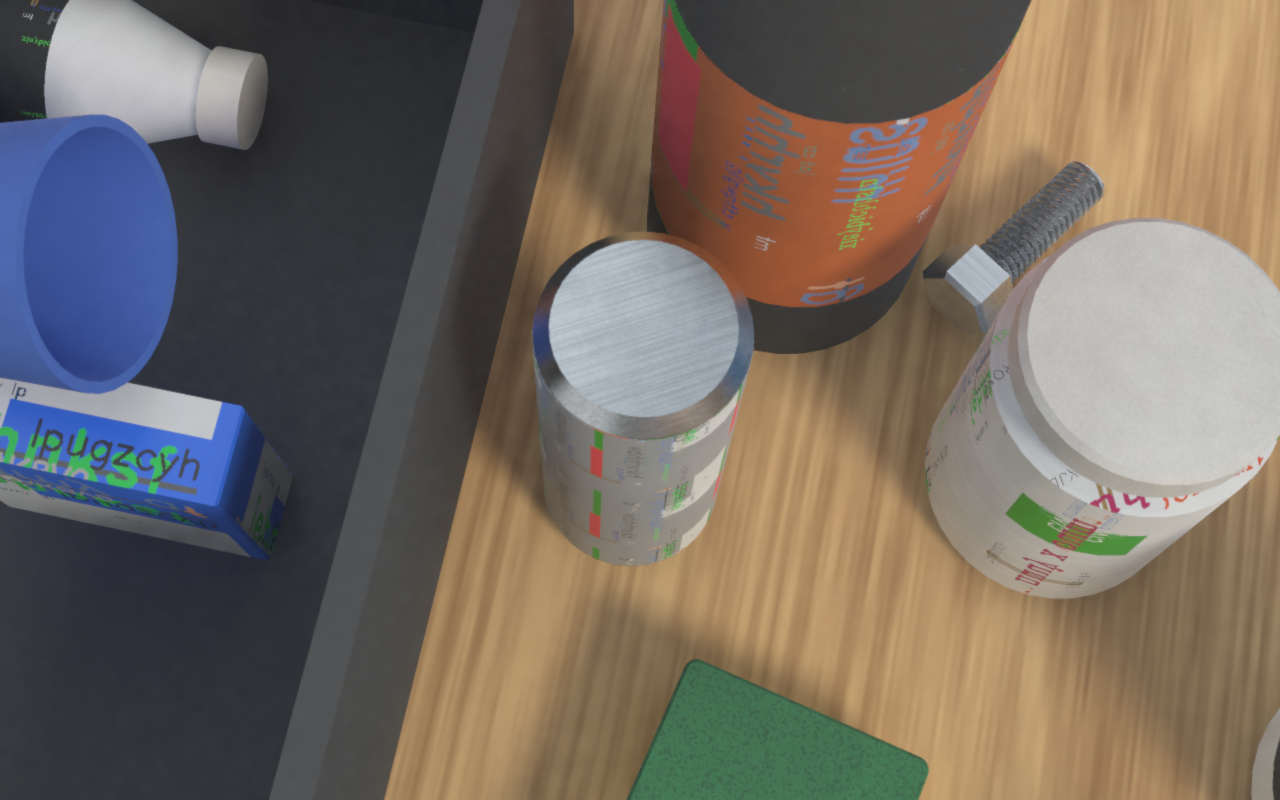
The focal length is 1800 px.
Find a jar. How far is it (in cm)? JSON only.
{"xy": [1108, 407], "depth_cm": 44.0}
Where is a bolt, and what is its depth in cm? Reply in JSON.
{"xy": [1008, 251], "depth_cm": 56.2}
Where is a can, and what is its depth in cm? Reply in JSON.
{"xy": [638, 392], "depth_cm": 42.1}
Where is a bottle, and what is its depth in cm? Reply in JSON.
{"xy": [126, 72], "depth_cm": 54.3}
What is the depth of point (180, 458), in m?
0.47
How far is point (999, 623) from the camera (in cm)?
54.3
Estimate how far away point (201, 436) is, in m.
0.47
